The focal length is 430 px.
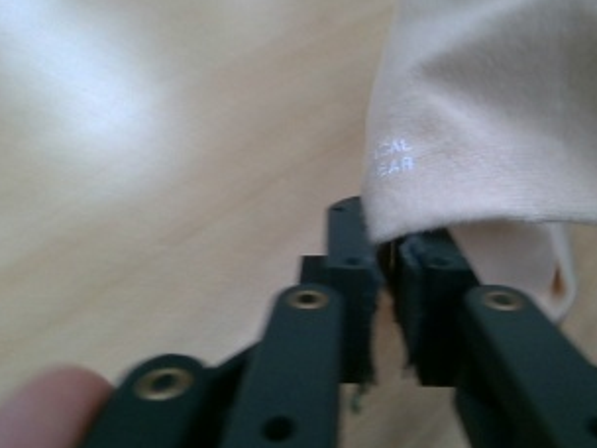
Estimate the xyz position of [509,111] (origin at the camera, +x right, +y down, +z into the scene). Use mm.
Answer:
(51, -27, 99)

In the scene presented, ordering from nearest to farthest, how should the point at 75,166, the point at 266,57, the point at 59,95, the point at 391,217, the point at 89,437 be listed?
1. the point at 89,437
2. the point at 391,217
3. the point at 75,166
4. the point at 59,95
5. the point at 266,57

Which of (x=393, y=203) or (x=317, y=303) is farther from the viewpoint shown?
(x=393, y=203)

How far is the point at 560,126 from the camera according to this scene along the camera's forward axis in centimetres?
9.4

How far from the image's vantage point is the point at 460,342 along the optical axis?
0.075 m

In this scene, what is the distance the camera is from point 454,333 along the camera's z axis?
0.251 feet

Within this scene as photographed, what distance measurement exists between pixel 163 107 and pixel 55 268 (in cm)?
7.9

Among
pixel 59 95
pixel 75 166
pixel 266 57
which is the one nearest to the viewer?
pixel 75 166

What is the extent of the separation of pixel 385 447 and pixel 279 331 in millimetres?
61

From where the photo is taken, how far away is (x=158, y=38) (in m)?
0.211

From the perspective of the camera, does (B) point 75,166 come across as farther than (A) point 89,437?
Yes

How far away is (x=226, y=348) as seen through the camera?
0.120m

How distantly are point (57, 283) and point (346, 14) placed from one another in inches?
7.59

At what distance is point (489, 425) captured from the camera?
0.208ft

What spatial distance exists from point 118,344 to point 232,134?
3.49 inches

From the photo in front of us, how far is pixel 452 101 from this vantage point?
10.4 centimetres

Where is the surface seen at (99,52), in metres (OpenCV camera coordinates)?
(-0.090, -0.078, 0.203)

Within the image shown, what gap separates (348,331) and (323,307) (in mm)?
11

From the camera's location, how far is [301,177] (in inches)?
6.24

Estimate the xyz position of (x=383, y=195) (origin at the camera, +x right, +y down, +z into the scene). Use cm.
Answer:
(2.1, -0.7, 10.1)

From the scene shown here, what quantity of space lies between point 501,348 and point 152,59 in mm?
195

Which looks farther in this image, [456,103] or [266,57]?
[266,57]

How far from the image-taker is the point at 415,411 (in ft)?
0.358
